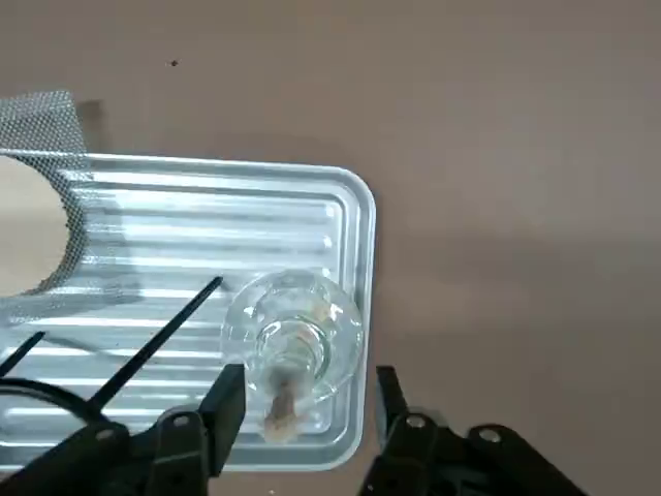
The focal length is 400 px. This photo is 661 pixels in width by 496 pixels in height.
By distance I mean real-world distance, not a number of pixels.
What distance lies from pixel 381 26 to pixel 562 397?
0.281 meters

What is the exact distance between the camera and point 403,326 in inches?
10.65

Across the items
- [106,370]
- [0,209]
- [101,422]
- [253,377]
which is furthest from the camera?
[106,370]

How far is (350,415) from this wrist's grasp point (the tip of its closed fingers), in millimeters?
128

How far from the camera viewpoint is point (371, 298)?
266mm

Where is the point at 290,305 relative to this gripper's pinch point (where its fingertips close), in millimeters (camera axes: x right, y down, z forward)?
(-13, -24, 47)

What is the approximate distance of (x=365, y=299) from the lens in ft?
0.835

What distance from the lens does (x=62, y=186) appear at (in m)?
0.237

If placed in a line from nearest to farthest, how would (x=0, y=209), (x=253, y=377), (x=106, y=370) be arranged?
(x=253, y=377)
(x=0, y=209)
(x=106, y=370)

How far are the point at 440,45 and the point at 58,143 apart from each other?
9.36 inches

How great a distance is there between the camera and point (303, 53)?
0.800 feet

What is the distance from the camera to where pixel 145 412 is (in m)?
0.262

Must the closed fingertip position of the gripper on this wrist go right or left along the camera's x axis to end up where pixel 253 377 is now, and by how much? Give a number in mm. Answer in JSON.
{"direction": "left", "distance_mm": 27}

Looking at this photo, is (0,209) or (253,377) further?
(0,209)

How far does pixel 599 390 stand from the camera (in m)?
0.287

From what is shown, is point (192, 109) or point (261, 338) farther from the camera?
point (192, 109)

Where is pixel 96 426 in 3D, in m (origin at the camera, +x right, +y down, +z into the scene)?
(-0.060, 0.044, 0.102)

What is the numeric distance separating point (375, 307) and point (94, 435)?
0.190 m

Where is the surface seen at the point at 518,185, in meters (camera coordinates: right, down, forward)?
(0.124, -0.045, 0.264)

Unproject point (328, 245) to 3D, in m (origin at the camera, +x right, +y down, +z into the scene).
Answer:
(-0.002, -0.005, 0.257)

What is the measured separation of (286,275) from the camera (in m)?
0.223

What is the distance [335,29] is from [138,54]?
119 millimetres

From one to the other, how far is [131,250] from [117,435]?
6.74 inches

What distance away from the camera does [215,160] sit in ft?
0.783

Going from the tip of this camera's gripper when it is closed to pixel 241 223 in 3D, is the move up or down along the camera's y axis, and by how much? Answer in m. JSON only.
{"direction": "up", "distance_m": 0.069}

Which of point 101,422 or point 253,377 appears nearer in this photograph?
point 101,422

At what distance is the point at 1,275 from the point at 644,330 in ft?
1.392
